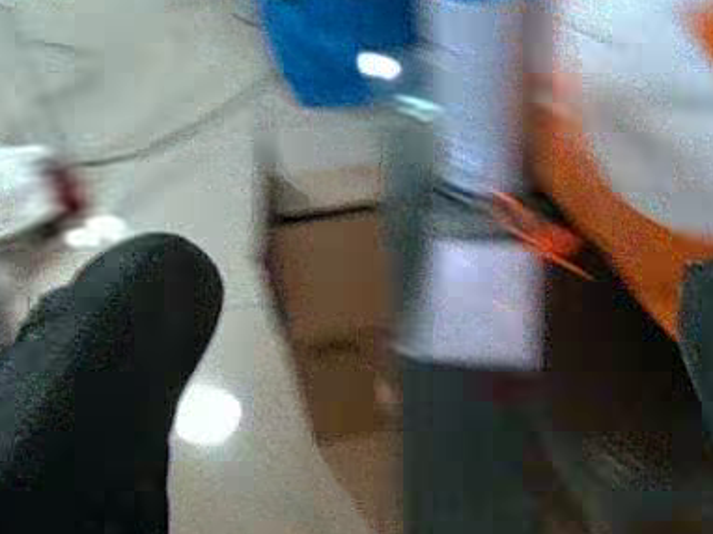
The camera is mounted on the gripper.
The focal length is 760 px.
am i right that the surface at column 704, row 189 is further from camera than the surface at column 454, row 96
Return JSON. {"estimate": false}
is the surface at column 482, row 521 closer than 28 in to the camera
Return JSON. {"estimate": true}
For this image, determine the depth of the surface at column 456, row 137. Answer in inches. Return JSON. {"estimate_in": 15.4}
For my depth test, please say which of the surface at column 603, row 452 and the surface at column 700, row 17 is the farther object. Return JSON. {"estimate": "surface at column 603, row 452"}
